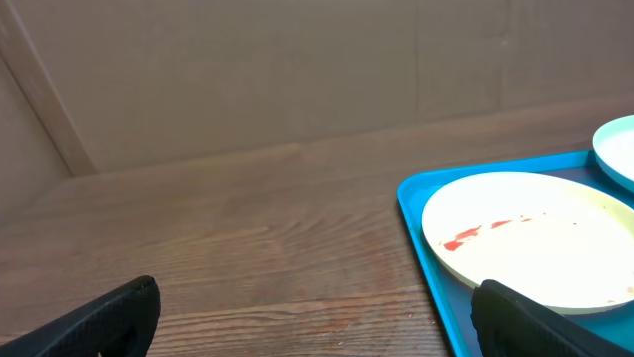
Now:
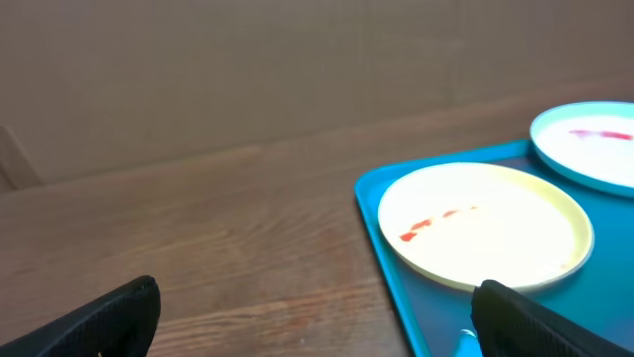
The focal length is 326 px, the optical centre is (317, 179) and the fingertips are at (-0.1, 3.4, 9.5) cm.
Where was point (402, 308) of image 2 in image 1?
[446, 319]
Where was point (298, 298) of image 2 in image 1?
[337, 300]
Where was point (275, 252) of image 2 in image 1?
[314, 251]
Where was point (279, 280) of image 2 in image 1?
[318, 280]
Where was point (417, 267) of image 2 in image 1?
[462, 277]
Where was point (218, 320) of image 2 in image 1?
[257, 314]
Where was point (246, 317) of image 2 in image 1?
[284, 314]
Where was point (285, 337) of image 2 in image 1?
[323, 338]
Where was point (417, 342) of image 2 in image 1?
[462, 355]
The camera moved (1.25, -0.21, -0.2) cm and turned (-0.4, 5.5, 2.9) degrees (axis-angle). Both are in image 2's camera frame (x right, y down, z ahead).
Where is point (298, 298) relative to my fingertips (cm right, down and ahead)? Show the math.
Same point in image 1: (337, 300)
Lens distortion: small
With the camera's turn undone = (337, 300) rotated by (0.4, -5.5, -2.9) degrees = (312, 297)
Shift in x = 312 − 298 = 14 px
Pixels from centre = 312 − 317 = -5 px
Depth = (focal length × move right − pixels from centre × move ahead) ÷ shift = (326 × 1.25 − (-5) × (-0.2)) ÷ 14 = (407.5 − 1) ÷ 14 = 406.5 ÷ 14 = 29.0 cm
Right of the camera = (x − centre x) × depth ÷ focal length = (298 − 317) × 29.0 ÷ 326 = -1.7 cm
Down from the camera = (y − centre y) × depth ÷ focal length = (298 − 179) × 29.0 ÷ 326 = 10.6 cm
Offset = (right, down, depth) − fingertips = (-1.7, 10.6, 29.0) − (-0.1, 3.4, 9.5) = (-1.6, 7.2, 19.5) cm
Between the fingers? no
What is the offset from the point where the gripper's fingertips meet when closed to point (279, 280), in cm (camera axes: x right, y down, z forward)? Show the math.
Same point in image 1: (318, 280)
Lens distortion: small
With the camera's turn undone = (318, 280) rotated by (0.4, -5.5, -2.9) degrees = (292, 278)
Shift in x = 292 − 279 = 13 px
Pixels from centre = 292 − 317 = -25 px
Depth = (focal length × move right − pixels from centre × move ahead) ÷ shift = (326 × 1.25 − (-25) × (-0.2)) ÷ 13 = (407.5 − 5) ÷ 13 = 402.5 ÷ 13 = 31.0 cm
Right of the camera = (x − centre x) × depth ÷ focal length = (279 − 317) × 31.0 ÷ 326 = -3.6 cm
Down from the camera = (y − centre y) × depth ÷ focal length = (280 − 179) × 31.0 ÷ 326 = 9.6 cm
Offset = (right, down, depth) − fingertips = (-3.6, 9.6, 31.0) − (-0.1, 3.4, 9.5) = (-3.5, 6.2, 21.5) cm
Between the fingers? no
